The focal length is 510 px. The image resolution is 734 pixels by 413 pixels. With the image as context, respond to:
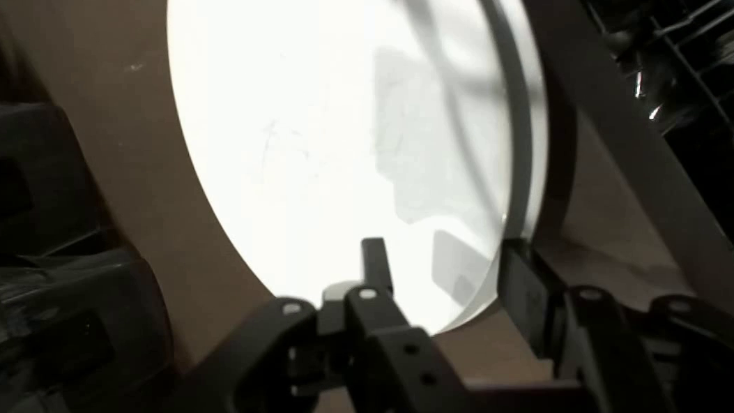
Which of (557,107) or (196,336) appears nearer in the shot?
(557,107)

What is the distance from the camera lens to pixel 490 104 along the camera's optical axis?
0.514 feet

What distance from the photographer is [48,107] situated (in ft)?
1.756

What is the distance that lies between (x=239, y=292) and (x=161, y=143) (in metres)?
0.126

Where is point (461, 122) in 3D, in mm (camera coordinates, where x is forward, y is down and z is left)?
(166, -27, -30)

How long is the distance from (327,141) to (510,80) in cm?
9.0

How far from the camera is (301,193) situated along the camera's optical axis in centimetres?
24.1

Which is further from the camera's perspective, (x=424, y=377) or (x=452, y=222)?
(x=452, y=222)

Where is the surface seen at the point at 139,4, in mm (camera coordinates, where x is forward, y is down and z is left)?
(331, -130, 147)

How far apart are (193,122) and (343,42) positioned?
0.116 m

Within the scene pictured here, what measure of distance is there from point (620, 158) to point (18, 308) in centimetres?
49.8

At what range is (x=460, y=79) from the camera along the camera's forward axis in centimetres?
16.1

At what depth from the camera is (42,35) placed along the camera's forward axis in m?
0.490

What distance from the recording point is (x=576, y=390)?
95mm

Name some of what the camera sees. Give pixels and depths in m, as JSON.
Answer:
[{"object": "top plate", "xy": [327, 150], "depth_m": 0.220}, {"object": "table", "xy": [122, 125], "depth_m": 0.425}, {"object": "dishwasher", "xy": [729, 111], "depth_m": 0.406}]

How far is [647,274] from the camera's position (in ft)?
0.518

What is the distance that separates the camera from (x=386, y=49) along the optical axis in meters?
0.179

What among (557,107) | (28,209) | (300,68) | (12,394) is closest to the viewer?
(557,107)
